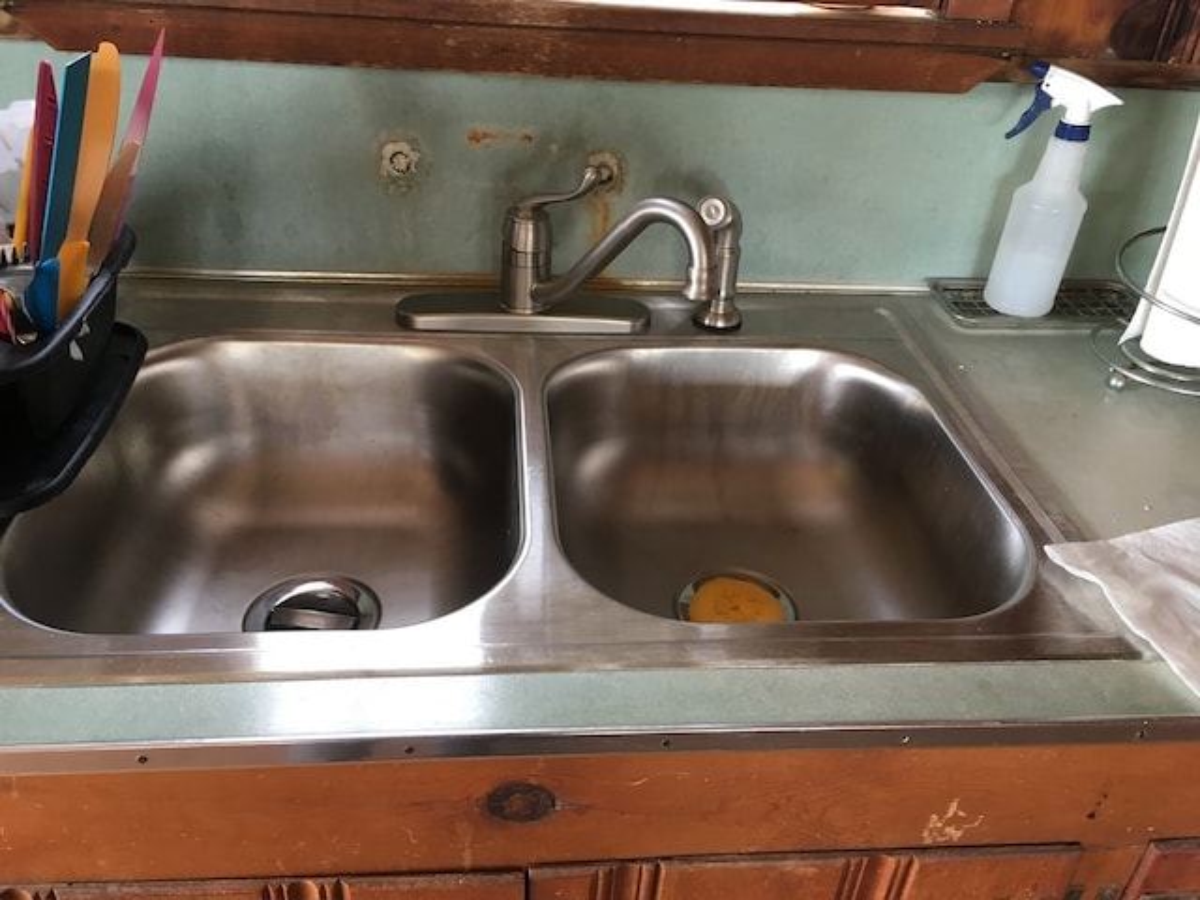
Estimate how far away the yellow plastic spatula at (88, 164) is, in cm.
85.3
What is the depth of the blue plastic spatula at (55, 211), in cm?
82.1
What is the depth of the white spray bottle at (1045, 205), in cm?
119.0
